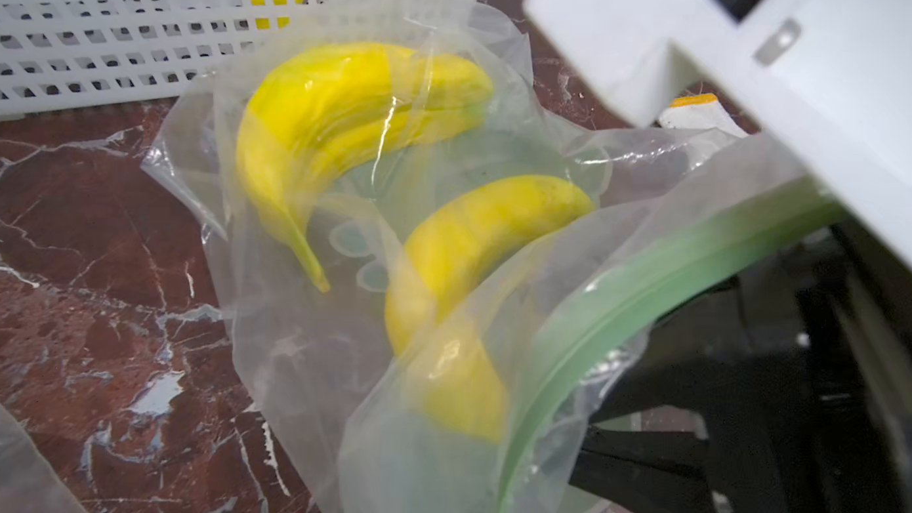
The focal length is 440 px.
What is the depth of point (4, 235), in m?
0.205
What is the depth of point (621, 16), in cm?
6.6
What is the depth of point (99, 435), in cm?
17.6
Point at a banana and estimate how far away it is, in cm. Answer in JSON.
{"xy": [325, 103], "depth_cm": 19.7}
